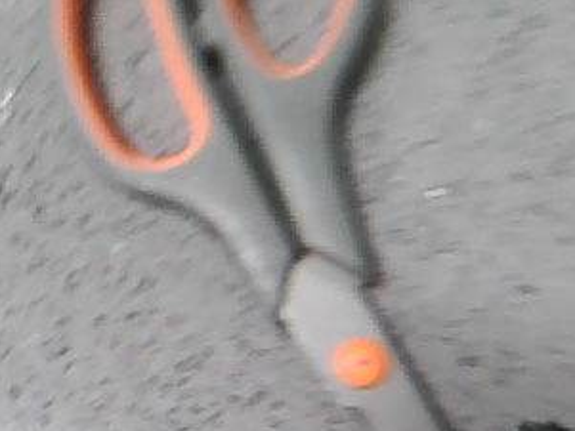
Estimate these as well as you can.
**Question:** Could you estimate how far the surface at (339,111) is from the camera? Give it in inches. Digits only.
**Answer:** 7.9

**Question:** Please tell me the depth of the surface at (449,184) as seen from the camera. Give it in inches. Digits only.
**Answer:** 7.9

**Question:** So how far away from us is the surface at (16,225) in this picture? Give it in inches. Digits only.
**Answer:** 8.0

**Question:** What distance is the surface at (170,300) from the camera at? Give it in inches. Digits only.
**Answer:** 7.7

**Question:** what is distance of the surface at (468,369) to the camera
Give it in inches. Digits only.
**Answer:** 7.4

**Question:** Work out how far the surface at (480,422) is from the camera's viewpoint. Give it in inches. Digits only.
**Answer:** 7.2

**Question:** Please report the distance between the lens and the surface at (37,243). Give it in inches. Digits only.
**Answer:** 7.9

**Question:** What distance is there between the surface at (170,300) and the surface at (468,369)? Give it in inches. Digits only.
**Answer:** 2.5

